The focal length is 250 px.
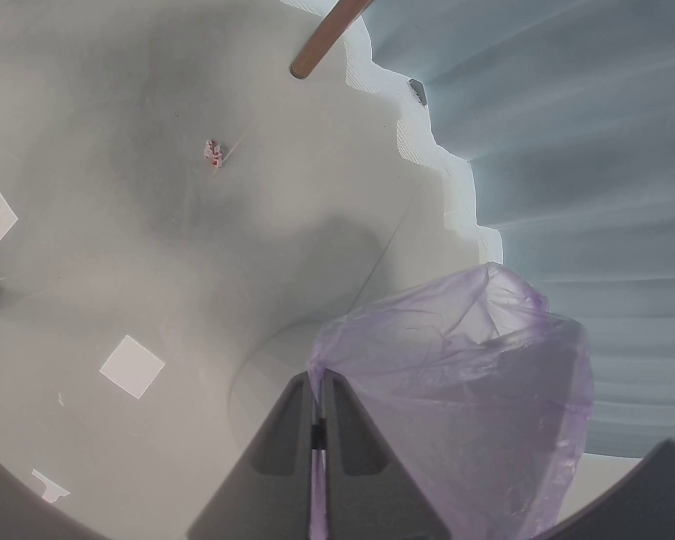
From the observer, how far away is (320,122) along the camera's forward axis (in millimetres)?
304

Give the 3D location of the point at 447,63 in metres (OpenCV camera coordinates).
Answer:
(0.198, -0.344, 0.333)

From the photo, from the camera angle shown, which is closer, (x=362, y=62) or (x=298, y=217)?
(x=298, y=217)

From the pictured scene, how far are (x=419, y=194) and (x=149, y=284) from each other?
426mm

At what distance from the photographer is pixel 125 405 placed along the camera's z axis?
17.5 cm

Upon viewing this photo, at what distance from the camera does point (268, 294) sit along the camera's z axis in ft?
0.857

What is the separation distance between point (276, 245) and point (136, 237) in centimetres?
14.0

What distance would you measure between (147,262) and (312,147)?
23.1 centimetres

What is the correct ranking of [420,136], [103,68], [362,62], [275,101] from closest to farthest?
[103,68] → [275,101] → [362,62] → [420,136]

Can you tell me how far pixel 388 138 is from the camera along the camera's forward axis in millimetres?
389

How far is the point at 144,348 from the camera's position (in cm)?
18.6

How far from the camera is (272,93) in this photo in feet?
0.854

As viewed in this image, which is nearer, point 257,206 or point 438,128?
point 257,206

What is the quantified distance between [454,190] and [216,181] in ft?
1.626

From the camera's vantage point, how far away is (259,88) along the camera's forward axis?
25.0 centimetres

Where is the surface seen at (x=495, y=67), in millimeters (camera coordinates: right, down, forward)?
(271, -320, 302)

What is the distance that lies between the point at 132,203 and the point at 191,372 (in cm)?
16.8

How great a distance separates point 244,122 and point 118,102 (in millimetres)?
138

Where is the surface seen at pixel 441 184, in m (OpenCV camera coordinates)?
(0.217, -0.172, 0.488)

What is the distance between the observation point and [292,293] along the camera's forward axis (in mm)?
279

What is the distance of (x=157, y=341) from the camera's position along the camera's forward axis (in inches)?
7.62

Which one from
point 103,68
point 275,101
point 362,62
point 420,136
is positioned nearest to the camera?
point 103,68

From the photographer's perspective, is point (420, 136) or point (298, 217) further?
point (420, 136)
